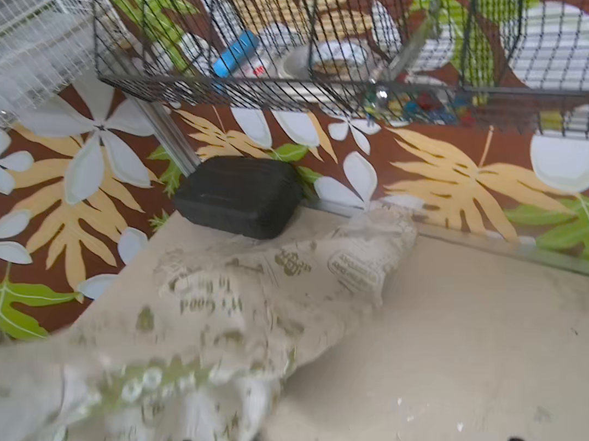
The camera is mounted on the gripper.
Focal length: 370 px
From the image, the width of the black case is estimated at 146 mm.
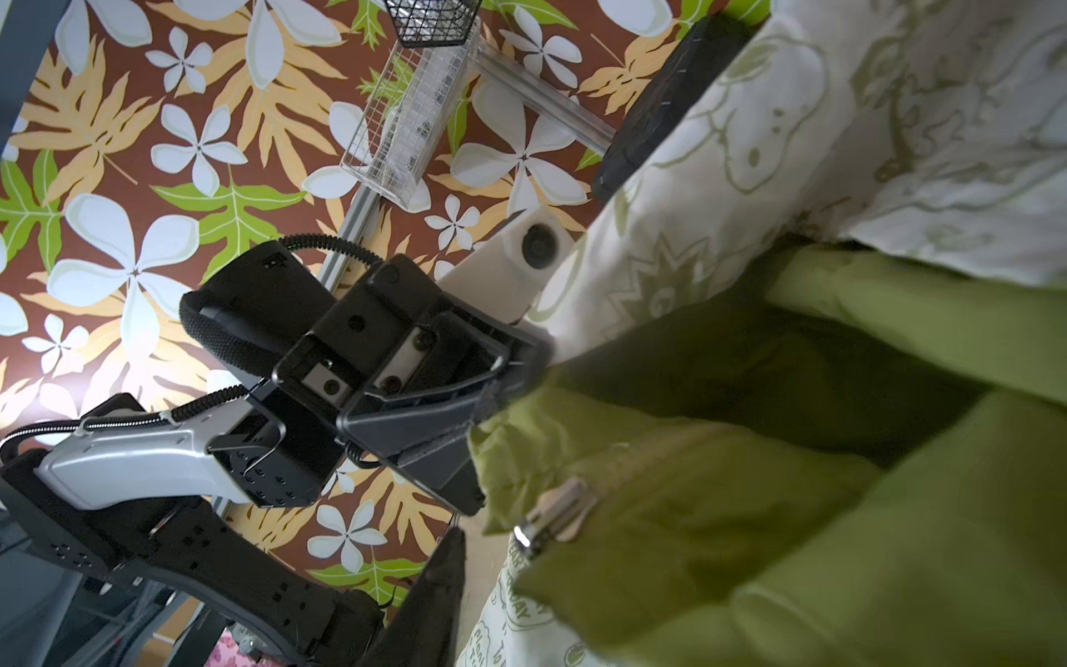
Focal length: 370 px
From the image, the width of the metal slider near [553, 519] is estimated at 10 mm.
